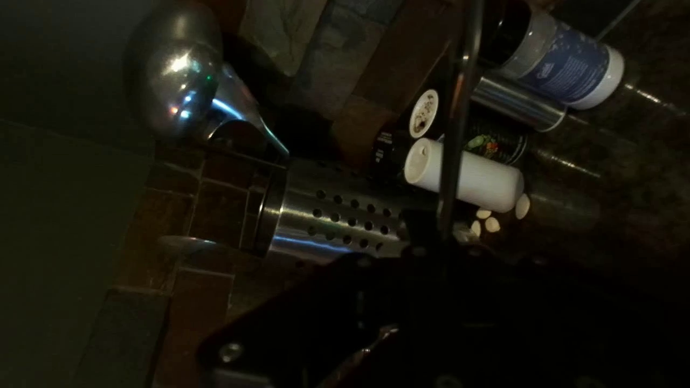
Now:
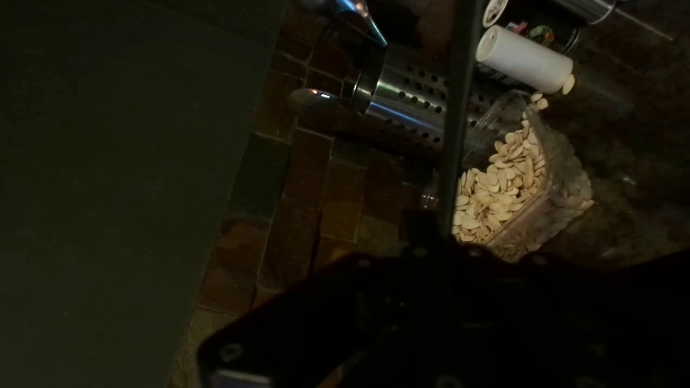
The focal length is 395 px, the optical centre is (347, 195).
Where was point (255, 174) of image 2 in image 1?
[110, 357]
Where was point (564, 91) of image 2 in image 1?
[517, 214]
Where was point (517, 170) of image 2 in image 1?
hidden
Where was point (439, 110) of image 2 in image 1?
[364, 243]
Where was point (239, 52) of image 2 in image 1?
[102, 168]
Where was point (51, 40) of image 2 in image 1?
out of view
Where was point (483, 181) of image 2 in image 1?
hidden
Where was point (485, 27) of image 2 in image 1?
[413, 137]
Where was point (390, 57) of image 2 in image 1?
[294, 178]
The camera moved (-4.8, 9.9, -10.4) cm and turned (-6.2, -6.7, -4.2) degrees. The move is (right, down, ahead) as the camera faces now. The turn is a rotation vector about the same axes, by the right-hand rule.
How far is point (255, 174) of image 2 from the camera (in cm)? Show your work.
Match in image 1: (110, 357)
Lens distortion: small
With the camera's turn undone = (110, 357) rotated by (6.2, 6.7, 4.2) degrees = (167, 287)
Shift in y = 287 - 174 = 113 px
Pixels from centre = 287 - 195 = 92 px
Depth = (focal length * move down - pixels from centre * move ahead) / shift = (395 * 9.9 - 92 * (-10.4)) / 113 = (3910.5 - (-956.8)) / 113 = 4867.3 / 113 = 43.1 cm
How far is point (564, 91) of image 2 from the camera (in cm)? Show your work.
Match in image 1: (517, 214)
Lens distortion: small
With the camera's turn undone = (517, 214) rotated by (6.2, 6.7, 4.2) degrees = (574, 186)
Shift in y = 186 - 91 = 95 px
Pixels from centre = 186 - 195 = -9 px
Depth = (focal length * move down - pixels from centre * move ahead) / shift = (395 * 9.9 - (-9) * (-10.4)) / 95 = (3910.5 - 93.6) / 95 = 3816.9 / 95 = 40.2 cm
